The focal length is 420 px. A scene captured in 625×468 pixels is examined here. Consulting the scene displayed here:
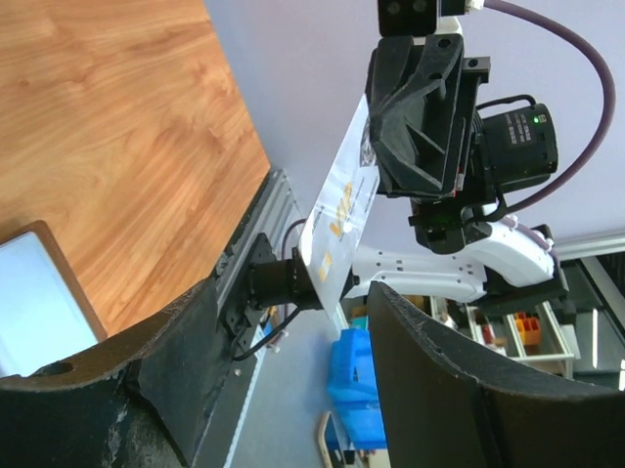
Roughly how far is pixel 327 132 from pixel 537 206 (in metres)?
0.421

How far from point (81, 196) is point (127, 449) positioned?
329 mm

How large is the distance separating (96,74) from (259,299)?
33.5 centimetres

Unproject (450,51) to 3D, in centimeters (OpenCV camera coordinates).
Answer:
(8.2, -11.0, 25.7)

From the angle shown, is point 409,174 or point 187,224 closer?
point 409,174

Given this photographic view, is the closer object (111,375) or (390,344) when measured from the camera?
(111,375)

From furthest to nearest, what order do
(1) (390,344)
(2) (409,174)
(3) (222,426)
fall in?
(3) (222,426), (2) (409,174), (1) (390,344)

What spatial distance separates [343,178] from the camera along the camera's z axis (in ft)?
0.592

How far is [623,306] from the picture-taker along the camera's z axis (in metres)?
4.519

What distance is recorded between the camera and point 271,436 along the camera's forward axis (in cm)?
57.6

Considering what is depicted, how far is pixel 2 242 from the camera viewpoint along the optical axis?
259mm

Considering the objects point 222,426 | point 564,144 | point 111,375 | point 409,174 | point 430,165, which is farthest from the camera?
point 564,144

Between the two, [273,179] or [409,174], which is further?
[273,179]

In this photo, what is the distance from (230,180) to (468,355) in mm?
558

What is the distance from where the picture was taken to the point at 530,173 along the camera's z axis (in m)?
0.325

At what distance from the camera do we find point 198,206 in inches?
20.31

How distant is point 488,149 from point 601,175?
57.4 cm

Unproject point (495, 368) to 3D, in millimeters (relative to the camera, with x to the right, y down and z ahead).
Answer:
(33, 24, 76)

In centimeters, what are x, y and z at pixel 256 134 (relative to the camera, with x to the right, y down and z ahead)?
(-10.7, -18.9, 80.0)

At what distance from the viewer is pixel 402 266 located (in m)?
0.556

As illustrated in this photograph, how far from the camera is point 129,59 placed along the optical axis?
0.441 m

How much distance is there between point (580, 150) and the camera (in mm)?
740

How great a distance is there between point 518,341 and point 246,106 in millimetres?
4782
